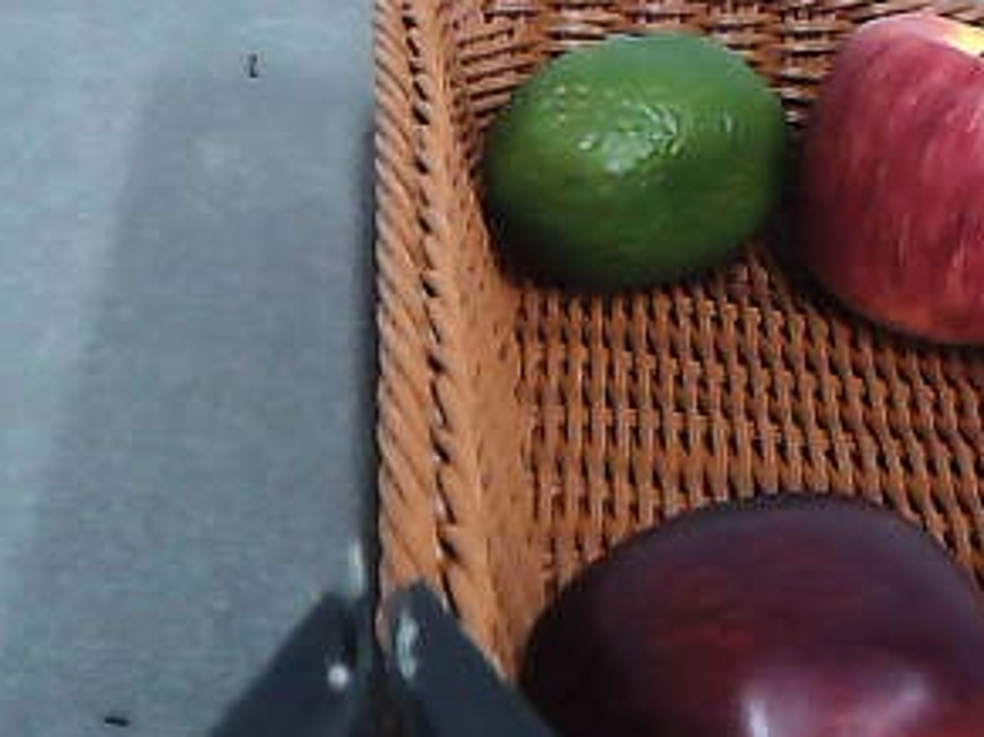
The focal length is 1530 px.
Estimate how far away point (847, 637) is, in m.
0.199
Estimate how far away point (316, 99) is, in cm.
46.0
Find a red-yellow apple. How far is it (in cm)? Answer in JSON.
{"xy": [968, 157], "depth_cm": 32.8}
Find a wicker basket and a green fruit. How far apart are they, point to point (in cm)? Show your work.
Wicker basket: at (546, 417), depth ≈ 32.5 cm
Green fruit: at (637, 150), depth ≈ 33.6 cm
Offset across the image ≈ 6.1 cm
Depth offset = 33.6 - 32.5 = 1.1 cm
Straight-line distance = √(offset across the image² + depth offset²) = √(6.1² + 1.1²) = 6.2 cm
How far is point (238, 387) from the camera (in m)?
0.339
